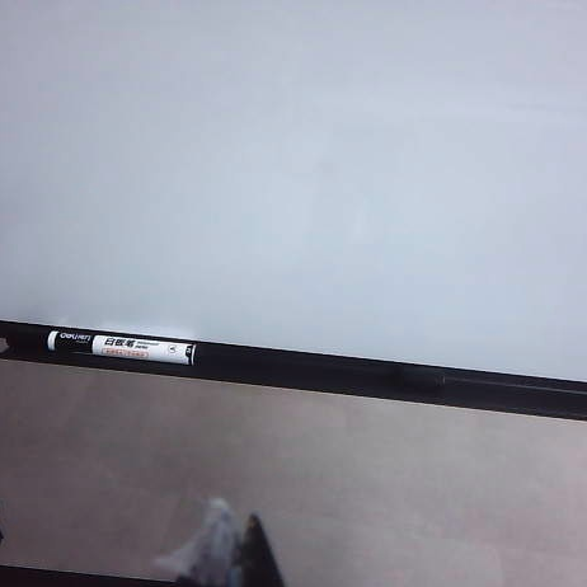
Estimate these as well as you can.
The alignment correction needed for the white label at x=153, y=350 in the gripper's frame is 9.9cm left and 16.0cm down.
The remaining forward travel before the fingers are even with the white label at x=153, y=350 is 29.8cm.
